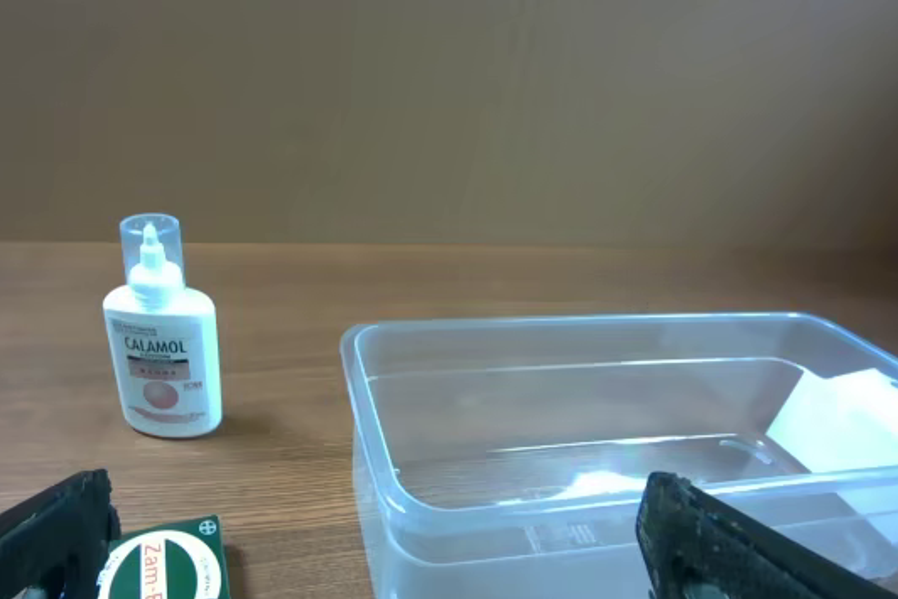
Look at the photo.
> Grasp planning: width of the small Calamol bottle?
0.061m
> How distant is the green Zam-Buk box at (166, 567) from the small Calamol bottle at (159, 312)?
0.127m
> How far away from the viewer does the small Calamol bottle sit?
0.294m
